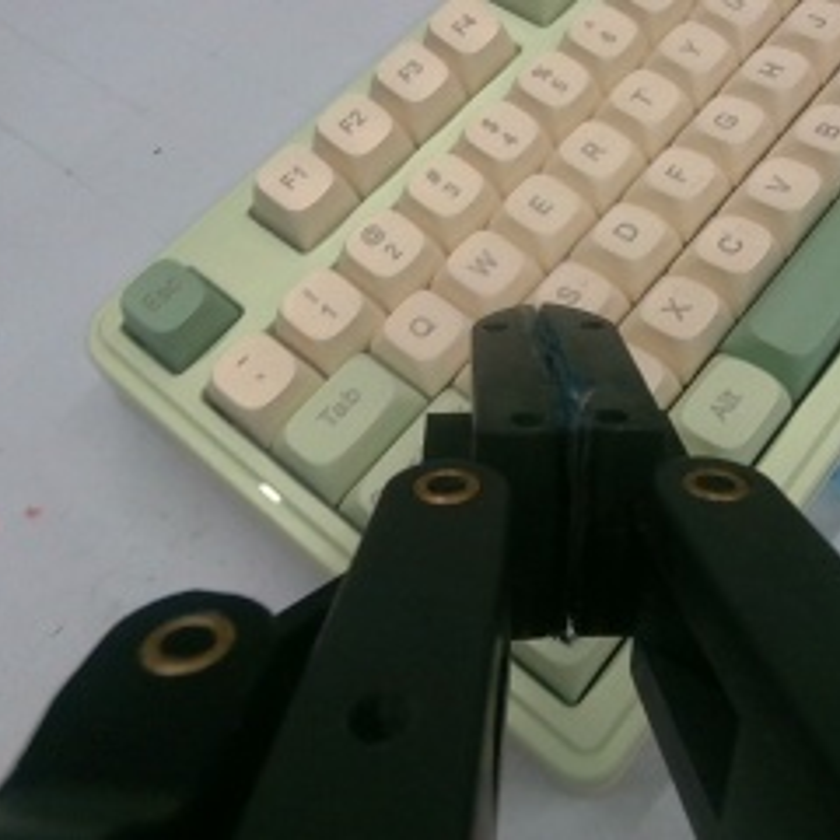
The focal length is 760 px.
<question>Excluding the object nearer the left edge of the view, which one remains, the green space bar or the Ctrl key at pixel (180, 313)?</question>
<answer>the green space bar</answer>
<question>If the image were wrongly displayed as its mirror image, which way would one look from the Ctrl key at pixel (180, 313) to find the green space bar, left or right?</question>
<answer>left</answer>
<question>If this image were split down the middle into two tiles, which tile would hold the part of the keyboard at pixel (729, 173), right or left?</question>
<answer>right</answer>
